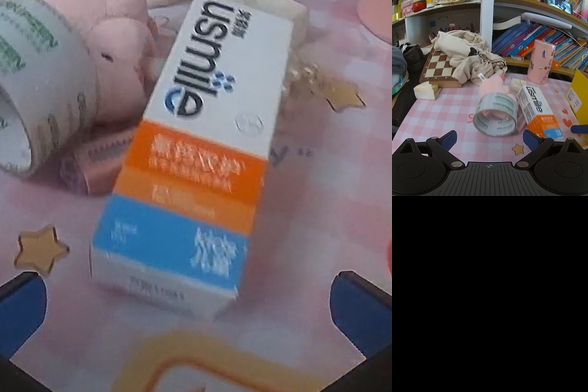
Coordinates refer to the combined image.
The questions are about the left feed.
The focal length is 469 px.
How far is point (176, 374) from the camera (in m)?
0.17
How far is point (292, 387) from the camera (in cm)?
16.6
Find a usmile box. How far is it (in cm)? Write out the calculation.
Pixel: (194, 149)
Edge pixels: (133, 135), (266, 172)
Span in the image = √((266 − 133)² + (172 − 135)²) = 138 px
True span ≈ 5.3 cm
Distance from the camera = focal length × true span ÷ span in the image = 469 × 5.3 ÷ 138 = 18.0 cm
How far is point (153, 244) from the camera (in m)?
0.16
